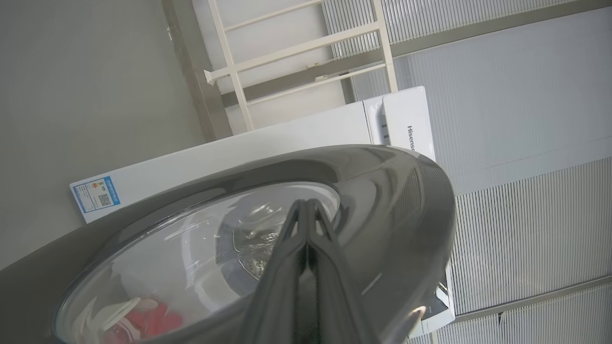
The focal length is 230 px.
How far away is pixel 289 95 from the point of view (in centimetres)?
133.5

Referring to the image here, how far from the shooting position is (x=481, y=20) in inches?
49.38

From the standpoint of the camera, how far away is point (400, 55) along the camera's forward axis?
4.272 feet

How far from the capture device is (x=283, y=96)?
1.336m

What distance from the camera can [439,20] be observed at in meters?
1.261

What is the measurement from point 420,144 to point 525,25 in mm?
1525

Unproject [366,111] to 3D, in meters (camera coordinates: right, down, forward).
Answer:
(0.109, -0.138, 0.436)

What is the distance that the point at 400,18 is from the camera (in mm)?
1259

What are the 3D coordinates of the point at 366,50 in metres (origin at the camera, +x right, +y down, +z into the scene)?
(0.315, -0.726, 1.246)

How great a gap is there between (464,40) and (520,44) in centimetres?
33.5

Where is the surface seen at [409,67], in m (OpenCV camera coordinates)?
(0.579, -0.676, 1.316)

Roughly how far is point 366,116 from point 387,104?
46 mm

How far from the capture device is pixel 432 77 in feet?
4.351

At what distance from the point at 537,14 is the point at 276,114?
5.223 ft

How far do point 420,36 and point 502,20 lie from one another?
0.472m

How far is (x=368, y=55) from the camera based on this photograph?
1.249 metres

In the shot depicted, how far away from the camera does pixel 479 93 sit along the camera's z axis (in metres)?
1.331

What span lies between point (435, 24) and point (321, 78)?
27.85 inches
